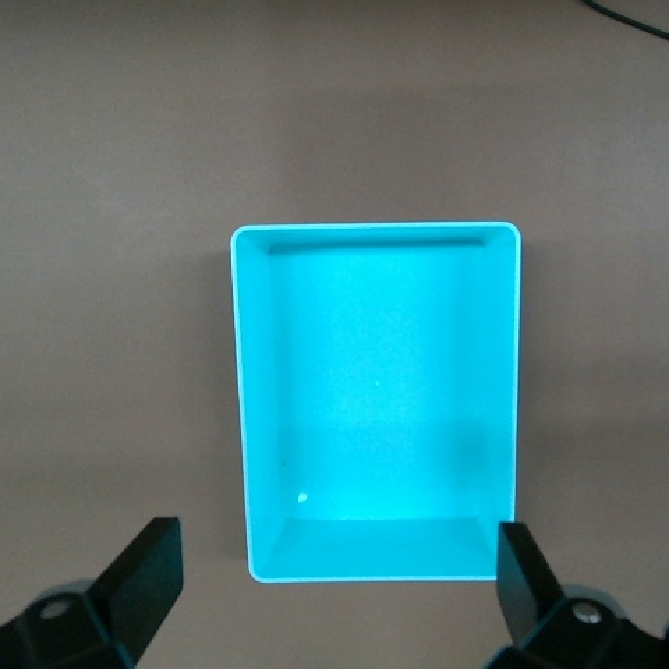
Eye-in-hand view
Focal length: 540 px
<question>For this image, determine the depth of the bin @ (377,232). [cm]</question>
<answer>47.0 centimetres</answer>
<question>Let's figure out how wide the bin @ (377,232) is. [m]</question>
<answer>0.234 metres</answer>
